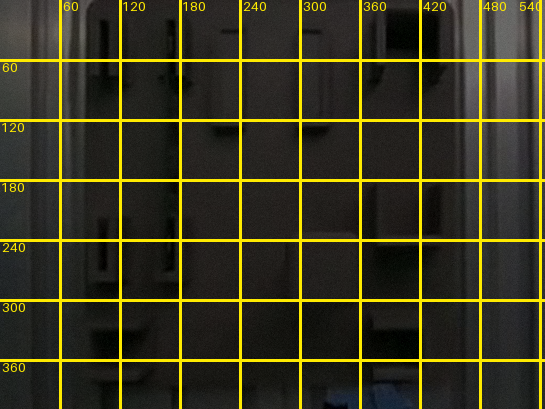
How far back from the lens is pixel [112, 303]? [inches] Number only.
18
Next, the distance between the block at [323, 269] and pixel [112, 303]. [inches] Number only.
7
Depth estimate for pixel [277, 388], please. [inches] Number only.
18
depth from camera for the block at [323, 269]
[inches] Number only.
13
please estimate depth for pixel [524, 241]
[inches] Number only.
18
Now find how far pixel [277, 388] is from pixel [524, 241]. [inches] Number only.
6
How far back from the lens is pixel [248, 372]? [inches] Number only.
18
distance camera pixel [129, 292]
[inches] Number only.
18
